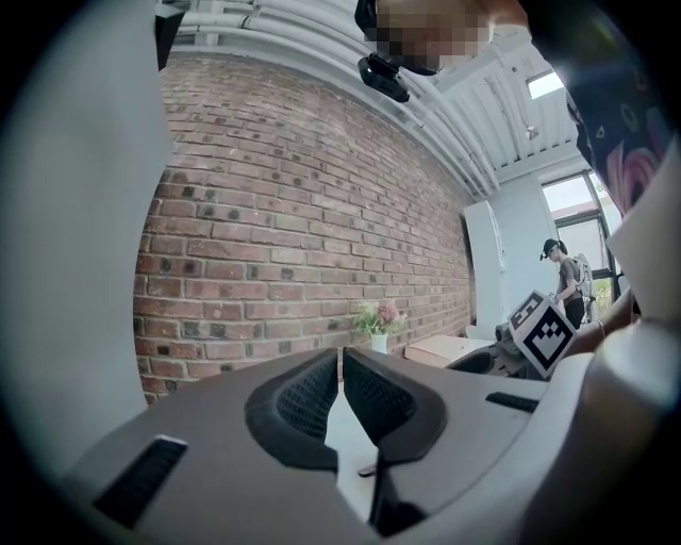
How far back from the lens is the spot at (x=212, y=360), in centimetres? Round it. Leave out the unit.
37

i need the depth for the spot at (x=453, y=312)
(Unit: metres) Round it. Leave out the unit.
1.15

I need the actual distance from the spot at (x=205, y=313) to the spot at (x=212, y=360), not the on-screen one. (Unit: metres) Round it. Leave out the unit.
0.14

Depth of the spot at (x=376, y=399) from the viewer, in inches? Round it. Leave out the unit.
3

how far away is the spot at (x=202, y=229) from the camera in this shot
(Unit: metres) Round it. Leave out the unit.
0.40

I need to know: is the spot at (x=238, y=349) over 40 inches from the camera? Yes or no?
No.

